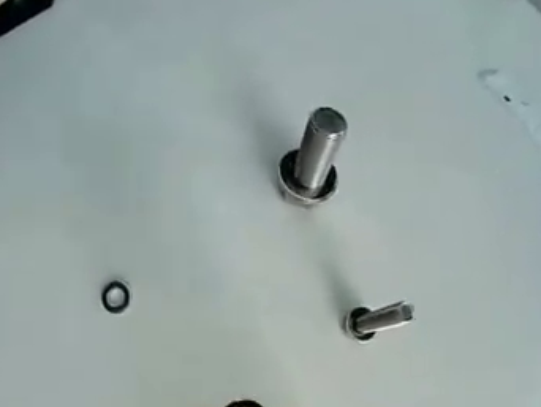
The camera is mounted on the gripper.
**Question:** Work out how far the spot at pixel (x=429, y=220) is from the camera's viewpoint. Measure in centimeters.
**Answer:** 22.0 cm

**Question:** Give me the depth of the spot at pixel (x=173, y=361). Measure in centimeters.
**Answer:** 16.5 cm

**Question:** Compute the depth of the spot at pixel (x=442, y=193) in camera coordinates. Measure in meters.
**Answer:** 0.231 m

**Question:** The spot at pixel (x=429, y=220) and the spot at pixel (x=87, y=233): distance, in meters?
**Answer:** 0.231 m

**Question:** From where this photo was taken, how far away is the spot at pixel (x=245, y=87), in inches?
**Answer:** 10.0 in

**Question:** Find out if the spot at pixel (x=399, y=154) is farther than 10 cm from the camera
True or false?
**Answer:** true

